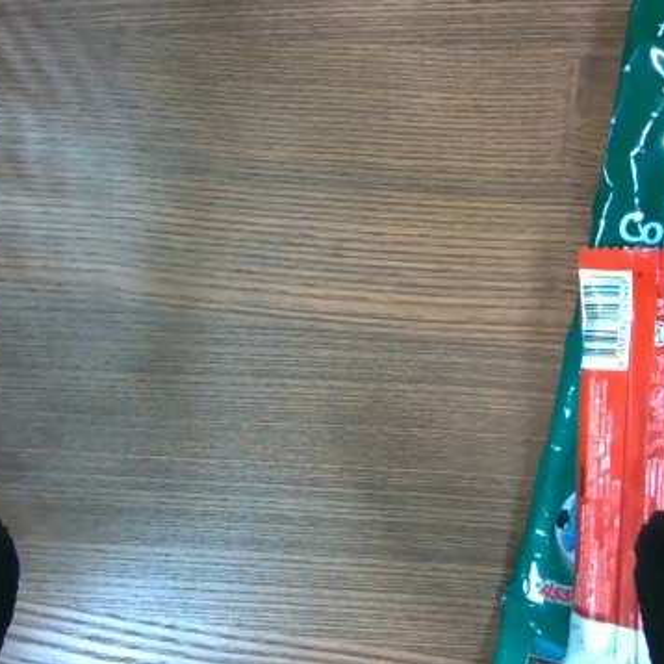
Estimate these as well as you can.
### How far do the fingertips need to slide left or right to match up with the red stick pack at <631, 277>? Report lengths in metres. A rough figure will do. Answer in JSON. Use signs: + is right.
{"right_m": 0.10}

